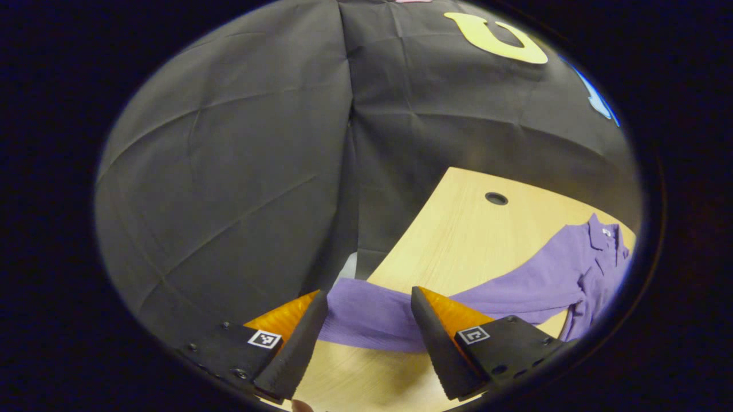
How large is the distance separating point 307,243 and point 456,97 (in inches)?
33.05

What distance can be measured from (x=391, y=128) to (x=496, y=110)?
1.379ft

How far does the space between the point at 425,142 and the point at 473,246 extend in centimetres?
51.1

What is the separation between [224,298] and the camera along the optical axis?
400 millimetres

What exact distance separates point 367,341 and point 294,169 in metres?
0.625

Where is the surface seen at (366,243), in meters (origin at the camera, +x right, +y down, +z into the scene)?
(-0.002, 0.228, 1.084)

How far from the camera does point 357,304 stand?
0.547 ft

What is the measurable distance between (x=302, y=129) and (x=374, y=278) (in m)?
0.620

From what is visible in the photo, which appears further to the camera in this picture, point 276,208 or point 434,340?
point 276,208

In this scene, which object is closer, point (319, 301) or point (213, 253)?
point (319, 301)

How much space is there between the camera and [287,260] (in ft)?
2.096

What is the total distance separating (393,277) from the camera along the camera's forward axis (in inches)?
8.80

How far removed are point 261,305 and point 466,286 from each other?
70.5 centimetres

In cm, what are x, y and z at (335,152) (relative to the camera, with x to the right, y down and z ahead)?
(-13.3, -27.9, 73.5)

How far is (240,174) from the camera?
46.5 cm

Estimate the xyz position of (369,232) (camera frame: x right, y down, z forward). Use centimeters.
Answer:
(1.5, 14.5, 103.7)

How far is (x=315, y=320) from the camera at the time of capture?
0.340 feet

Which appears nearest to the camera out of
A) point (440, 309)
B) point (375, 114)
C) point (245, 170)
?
point (440, 309)

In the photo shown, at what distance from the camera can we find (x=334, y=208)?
810mm

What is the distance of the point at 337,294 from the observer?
17.5 cm

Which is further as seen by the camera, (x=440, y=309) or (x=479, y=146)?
(x=479, y=146)

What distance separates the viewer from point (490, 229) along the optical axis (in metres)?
0.273

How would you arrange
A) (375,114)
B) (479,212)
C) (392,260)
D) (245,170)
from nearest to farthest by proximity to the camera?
(392,260), (479,212), (245,170), (375,114)
